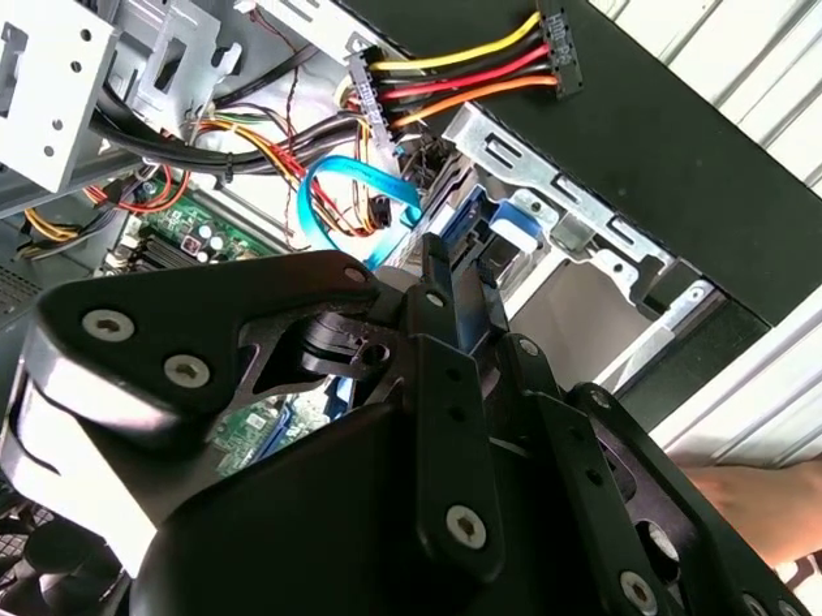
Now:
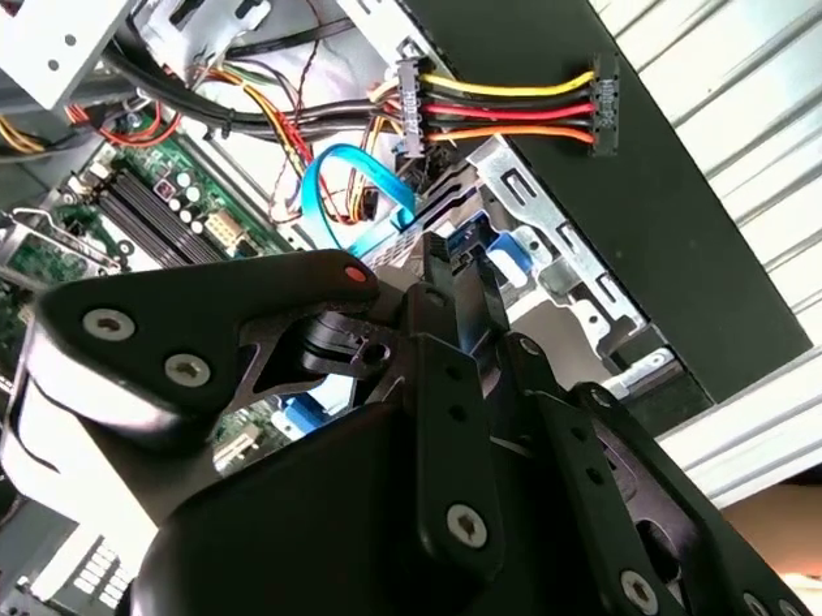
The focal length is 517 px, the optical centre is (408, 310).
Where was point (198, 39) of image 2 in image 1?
[184, 97]
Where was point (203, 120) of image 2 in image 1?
[207, 170]
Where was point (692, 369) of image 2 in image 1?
[735, 295]
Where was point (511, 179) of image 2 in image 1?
[491, 144]
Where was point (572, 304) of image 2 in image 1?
[592, 256]
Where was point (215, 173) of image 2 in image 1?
[233, 219]
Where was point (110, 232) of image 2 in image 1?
hidden
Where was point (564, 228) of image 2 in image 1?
[559, 180]
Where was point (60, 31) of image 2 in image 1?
[47, 120]
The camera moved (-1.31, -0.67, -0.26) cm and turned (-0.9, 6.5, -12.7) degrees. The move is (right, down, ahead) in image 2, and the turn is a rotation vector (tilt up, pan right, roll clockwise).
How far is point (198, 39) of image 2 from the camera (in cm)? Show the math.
Match in image 1: (184, 97)
Lens distortion: small
Corrected for the turn = (184, 97) rotated by (0.9, -6.5, 12.7) degrees = (167, 22)
Parallax in x = 167 − 198 = -31 px
Pixels from centre = 167 − 408 = -241 px
Depth = (focal length × move right − pixels from centre × move ahead) / parallax = (517 × (-1.31) − (-241) × (-0.26)) / (-31) = (-677.27 − 62.66) / (-31) = -739.93 / (-31) = 23.9 cm
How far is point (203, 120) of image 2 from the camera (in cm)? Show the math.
Match in image 1: (207, 170)
Lens distortion: small
Corrected for the turn = (207, 170) rotated by (0.9, -6.5, 12.7) degrees = (175, 104)
Parallax in x = 175 − 203 = -28 px
Pixels from centre = 175 − 408 = -233 px
Depth = (focal length × move right − pixels from centre × move ahead) / parallax = (517 × (-1.31) − (-233) × (-0.26)) / (-28) = (-677.27 − 60.58) / (-28) = -737.85 / (-28) = 26.4 cm
